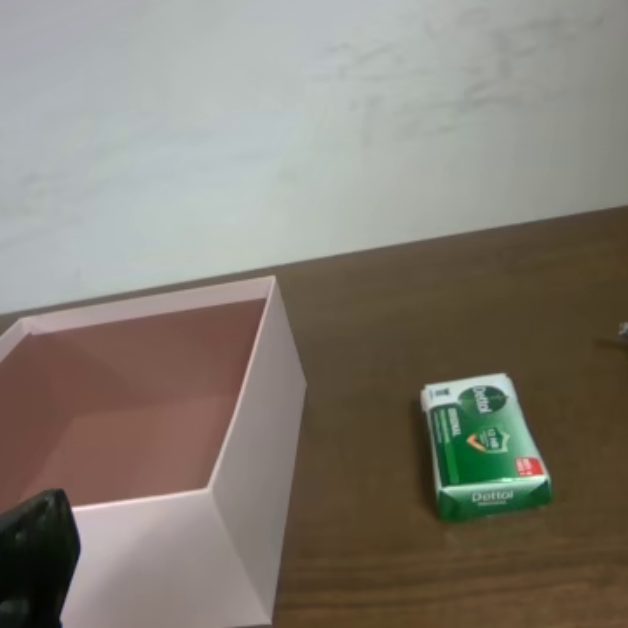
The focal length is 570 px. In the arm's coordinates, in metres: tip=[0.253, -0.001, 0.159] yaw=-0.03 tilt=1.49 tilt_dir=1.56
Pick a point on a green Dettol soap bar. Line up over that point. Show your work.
Green Dettol soap bar: pixel (489, 468)
Going straight down, the gripper lands: below the image
Offset right in the image ≈ 0.045 m
Offset up in the image ≈ 0.148 m
Image right, in the arm's axes = (cos(yaw), sin(yaw)) = (cos(-0.03), sin(-0.03)) = (1.000, -0.030)
Image up, in the arm's axes = (-sin(yaw), cos(yaw)) = (0.030, 1.000)
Move = offset right × image right + offset up × image up = 0.045 × (1.000, -0.030) + 0.148 × (0.030, 1.000) = (0.049, 0.147) m
Goal = tip + move = (0.253, -0.001) + (0.049, 0.147) = (0.302, 0.146) m
Length of the move = √(0.049² + 0.147²) = 0.155 m
Lined up before the move (within 0.02 m)? 0.155 ≥ 0.02, so no
